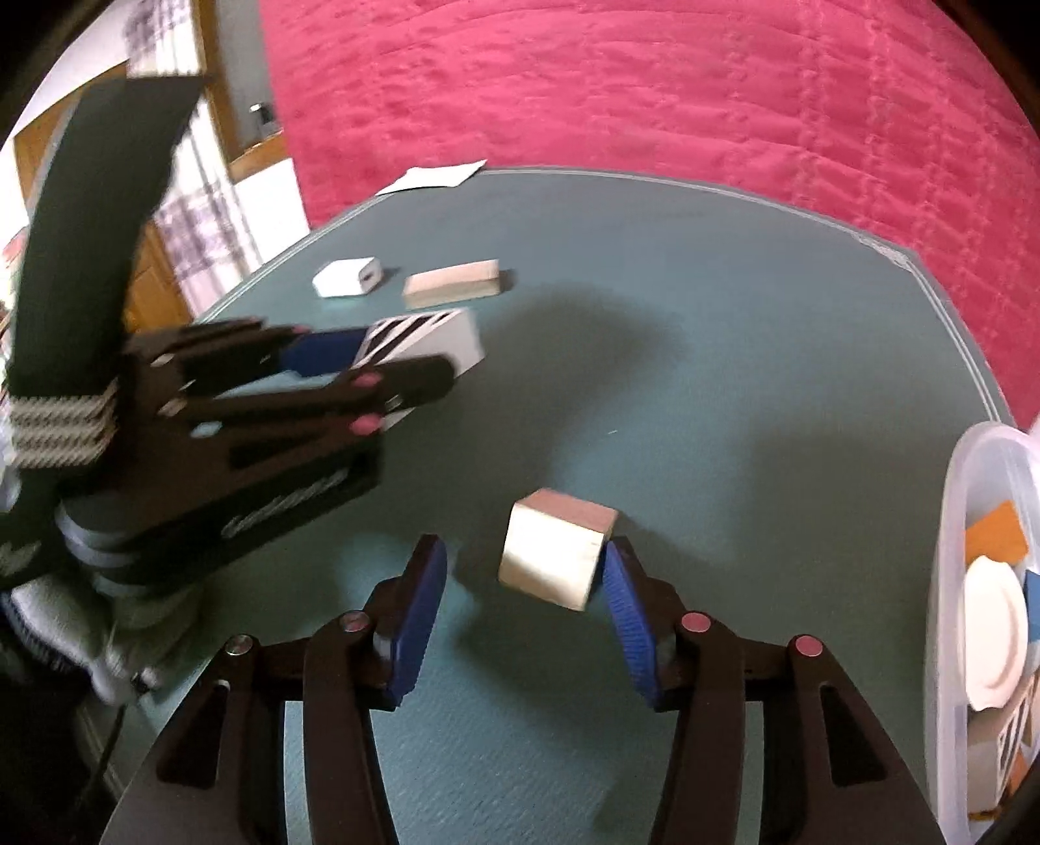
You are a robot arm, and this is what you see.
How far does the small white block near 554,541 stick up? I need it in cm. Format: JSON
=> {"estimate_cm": 2.1}
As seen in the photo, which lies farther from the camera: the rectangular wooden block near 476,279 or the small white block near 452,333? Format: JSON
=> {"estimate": "rectangular wooden block"}
